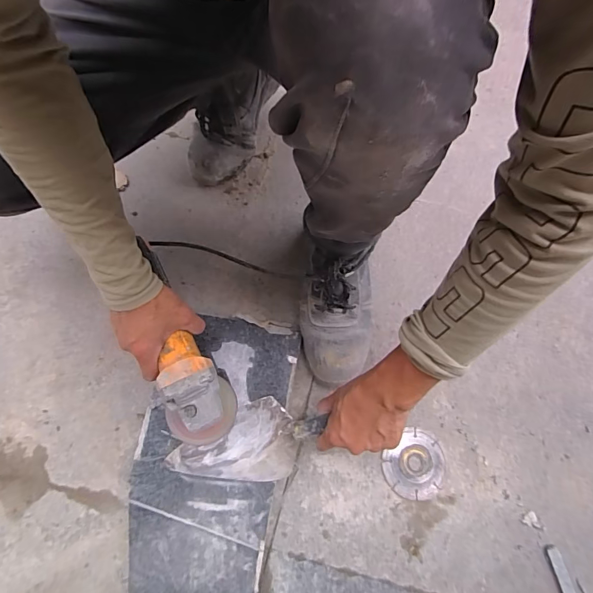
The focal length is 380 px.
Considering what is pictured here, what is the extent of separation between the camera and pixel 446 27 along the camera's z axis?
0.513 ft

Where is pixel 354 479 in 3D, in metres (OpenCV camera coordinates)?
(0.086, 0.270, 0.560)

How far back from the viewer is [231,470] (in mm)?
533

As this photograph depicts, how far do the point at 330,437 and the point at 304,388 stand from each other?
5.55 inches

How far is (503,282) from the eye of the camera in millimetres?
286

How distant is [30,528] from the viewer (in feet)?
1.730

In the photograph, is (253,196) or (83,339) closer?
(83,339)

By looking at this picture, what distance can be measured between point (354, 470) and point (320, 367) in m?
0.165

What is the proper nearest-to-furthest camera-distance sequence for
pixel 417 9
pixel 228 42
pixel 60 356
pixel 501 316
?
pixel 417 9 < pixel 501 316 < pixel 228 42 < pixel 60 356

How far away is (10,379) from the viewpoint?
22.70 inches

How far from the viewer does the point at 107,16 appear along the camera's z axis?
0.378 metres

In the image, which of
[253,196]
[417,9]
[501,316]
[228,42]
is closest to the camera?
[417,9]

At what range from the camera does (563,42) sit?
18.2 cm

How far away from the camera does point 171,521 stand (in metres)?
0.515

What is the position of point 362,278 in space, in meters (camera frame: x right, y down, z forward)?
(0.099, -0.027, 0.569)

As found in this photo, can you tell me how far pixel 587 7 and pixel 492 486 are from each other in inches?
23.27

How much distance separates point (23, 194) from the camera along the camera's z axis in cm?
40.7

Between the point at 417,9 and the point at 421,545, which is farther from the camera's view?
the point at 421,545

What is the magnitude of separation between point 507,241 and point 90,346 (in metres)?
0.589

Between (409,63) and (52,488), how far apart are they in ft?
2.179

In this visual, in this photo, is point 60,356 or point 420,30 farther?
point 60,356

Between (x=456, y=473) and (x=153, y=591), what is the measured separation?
17.59 inches

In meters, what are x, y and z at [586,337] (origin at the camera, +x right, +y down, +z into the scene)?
(0.488, 0.070, 0.640)
